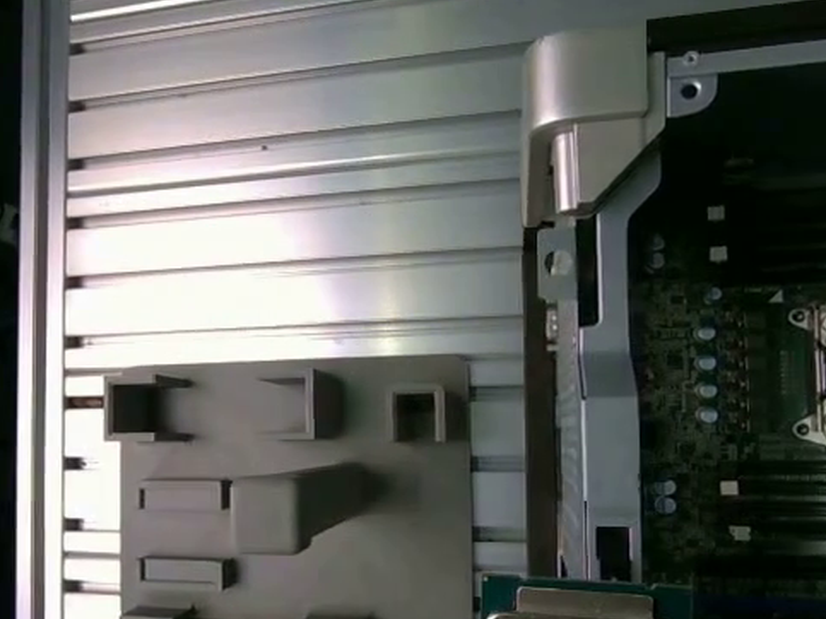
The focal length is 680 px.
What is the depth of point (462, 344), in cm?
38.9
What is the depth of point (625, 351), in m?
0.222
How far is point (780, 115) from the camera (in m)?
0.246
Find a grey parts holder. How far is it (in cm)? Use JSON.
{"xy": [298, 536], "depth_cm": 25.8}
